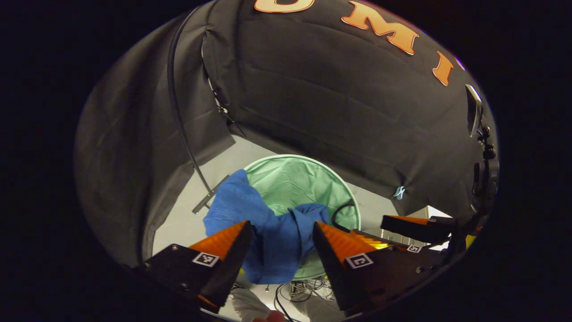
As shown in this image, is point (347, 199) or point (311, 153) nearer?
point (347, 199)

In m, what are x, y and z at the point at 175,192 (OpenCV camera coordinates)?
(-0.688, 0.205, 0.684)

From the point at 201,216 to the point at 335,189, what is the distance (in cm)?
73.8

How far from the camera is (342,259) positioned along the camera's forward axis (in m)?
0.074

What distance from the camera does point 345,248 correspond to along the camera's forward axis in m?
0.087

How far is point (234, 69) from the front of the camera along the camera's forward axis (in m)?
0.573

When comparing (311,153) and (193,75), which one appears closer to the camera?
(193,75)

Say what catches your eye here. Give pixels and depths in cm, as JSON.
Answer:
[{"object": "small square black-and-white marker", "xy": [358, 260], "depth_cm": 6.4}]

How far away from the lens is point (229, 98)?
29.02 inches

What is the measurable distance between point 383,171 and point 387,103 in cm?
52.8

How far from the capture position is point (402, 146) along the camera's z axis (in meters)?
0.616

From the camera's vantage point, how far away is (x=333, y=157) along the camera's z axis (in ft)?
2.826

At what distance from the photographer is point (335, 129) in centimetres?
70.3

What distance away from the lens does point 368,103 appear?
0.534 m

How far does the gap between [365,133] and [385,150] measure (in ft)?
0.632

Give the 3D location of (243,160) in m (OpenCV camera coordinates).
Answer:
(-0.264, -0.018, 0.871)

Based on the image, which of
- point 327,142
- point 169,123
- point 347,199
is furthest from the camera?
point 327,142

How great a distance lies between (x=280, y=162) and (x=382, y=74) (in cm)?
61.3
